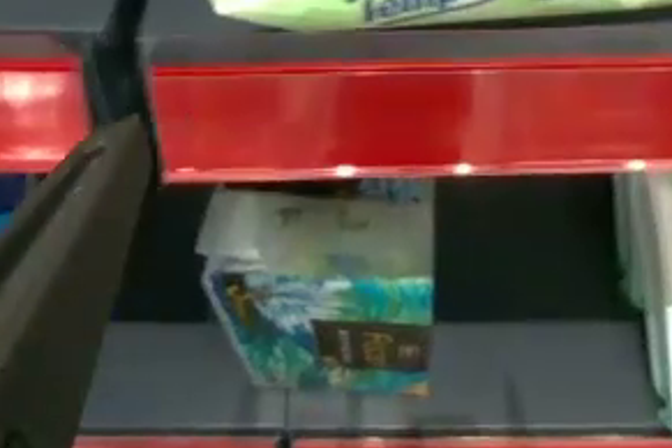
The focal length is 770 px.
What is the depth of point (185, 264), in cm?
64.9
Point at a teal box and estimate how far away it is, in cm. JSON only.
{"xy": [319, 262], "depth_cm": 43.7}
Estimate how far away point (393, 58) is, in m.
0.224
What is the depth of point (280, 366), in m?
0.546
